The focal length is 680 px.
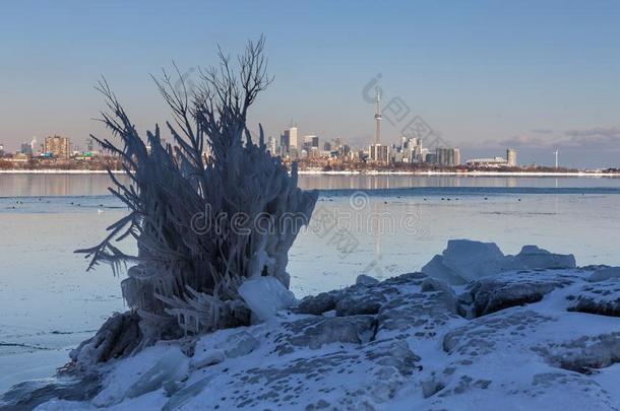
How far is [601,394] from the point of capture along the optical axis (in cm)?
386

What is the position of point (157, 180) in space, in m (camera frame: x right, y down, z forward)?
(-1.62, -0.27, 7.21)

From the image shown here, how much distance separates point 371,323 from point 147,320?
2579 mm

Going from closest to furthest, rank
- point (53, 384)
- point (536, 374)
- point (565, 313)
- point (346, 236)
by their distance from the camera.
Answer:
point (536, 374), point (565, 313), point (53, 384), point (346, 236)

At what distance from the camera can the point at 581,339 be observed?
4.44m

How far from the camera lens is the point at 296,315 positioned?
245 inches

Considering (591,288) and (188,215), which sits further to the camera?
(188,215)

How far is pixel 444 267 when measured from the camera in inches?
328

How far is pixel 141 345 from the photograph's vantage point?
690 cm

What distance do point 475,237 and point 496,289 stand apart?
45.9ft

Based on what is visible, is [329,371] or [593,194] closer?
[329,371]

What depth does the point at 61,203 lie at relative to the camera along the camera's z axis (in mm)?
35500

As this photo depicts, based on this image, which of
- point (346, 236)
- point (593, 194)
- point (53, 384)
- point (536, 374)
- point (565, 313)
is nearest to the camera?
point (536, 374)

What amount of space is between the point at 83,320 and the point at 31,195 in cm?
3681

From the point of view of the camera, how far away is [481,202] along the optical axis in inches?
1527

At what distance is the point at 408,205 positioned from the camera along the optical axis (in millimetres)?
34969

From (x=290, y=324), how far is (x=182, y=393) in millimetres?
1221

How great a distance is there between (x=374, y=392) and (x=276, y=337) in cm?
151

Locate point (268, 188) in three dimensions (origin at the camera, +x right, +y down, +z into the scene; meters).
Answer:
(-0.44, -0.19, 7.34)

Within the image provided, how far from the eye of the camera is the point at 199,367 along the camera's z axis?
5.56 m

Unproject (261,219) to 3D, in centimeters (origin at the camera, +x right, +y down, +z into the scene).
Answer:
(-52, 15, 739)

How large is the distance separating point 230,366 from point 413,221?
793 inches

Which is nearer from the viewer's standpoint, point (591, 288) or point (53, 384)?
point (591, 288)
